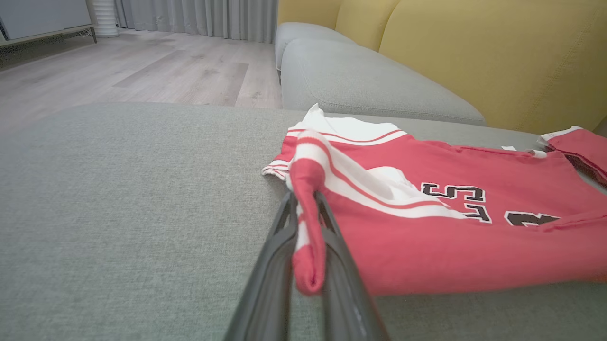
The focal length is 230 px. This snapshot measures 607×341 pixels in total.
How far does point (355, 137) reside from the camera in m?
0.297

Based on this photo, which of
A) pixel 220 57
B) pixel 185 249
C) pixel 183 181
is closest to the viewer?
pixel 185 249

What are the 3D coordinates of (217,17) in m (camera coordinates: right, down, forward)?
(-1.119, -2.132, 2.970)

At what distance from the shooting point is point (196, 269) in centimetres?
14.5

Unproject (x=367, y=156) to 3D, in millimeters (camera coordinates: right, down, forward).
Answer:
(73, -28, 262)

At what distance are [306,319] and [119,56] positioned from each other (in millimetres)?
2497

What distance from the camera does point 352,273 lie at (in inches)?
2.62

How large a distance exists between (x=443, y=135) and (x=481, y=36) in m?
0.676

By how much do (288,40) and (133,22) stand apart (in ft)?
8.847

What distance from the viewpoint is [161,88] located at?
1.370 meters

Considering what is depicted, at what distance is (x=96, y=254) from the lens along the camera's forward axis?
0.470 ft

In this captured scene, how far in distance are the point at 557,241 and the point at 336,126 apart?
0.242 metres

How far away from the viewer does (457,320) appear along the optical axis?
142 millimetres

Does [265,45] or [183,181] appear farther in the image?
[265,45]

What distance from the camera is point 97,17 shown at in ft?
7.115

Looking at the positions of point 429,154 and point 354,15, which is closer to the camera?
point 429,154

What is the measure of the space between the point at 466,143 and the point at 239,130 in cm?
33.1

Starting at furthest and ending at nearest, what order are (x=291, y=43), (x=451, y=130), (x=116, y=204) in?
(x=291, y=43) > (x=451, y=130) > (x=116, y=204)

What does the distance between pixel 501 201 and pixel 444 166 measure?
6.4 centimetres

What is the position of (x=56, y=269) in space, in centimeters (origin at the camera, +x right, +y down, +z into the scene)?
(-15.0, 5.4, 13.3)

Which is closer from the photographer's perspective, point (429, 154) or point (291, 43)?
point (429, 154)

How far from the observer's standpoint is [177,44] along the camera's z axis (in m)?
2.409

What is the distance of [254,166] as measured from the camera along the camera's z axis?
0.763 ft
